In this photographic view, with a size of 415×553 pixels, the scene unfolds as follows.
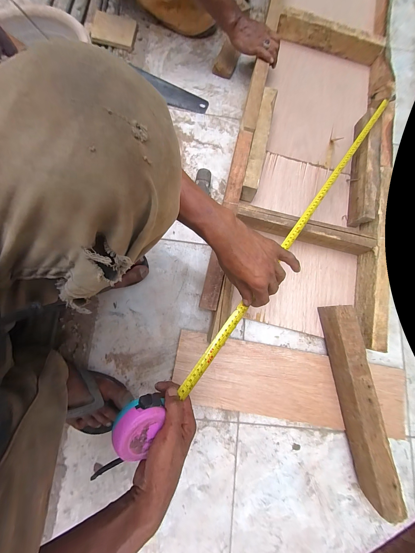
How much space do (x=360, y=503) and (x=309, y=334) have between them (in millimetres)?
344

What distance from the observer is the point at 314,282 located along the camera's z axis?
1.731 feet

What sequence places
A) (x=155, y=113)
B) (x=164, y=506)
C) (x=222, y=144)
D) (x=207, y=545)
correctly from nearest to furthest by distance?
(x=155, y=113) → (x=164, y=506) → (x=207, y=545) → (x=222, y=144)

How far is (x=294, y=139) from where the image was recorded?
0.61 m

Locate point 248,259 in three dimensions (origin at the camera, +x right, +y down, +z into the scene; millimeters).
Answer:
(60, -24, 307)

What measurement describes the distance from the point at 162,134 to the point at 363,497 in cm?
71.4

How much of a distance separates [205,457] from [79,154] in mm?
559

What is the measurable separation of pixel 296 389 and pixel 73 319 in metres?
0.52

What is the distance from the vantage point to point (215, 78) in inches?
26.15

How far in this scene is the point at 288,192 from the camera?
573 millimetres

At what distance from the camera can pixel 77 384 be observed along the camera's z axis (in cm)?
40.3

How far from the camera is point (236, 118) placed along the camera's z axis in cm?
64.4

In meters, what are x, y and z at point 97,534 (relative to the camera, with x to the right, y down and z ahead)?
(-0.125, 0.295, 0.244)

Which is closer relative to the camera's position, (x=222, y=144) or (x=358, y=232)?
(x=358, y=232)

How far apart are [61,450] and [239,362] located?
1.321ft

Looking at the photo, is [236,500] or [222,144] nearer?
[236,500]

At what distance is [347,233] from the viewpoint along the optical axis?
1.618ft

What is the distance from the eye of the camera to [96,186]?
0.11m

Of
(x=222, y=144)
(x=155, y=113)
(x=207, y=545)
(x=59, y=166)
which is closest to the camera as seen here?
(x=59, y=166)

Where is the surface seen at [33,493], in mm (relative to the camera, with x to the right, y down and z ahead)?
(-144, 179, 176)

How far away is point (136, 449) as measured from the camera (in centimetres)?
28.5

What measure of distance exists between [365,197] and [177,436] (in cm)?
63.7

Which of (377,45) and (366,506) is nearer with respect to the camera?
(366,506)
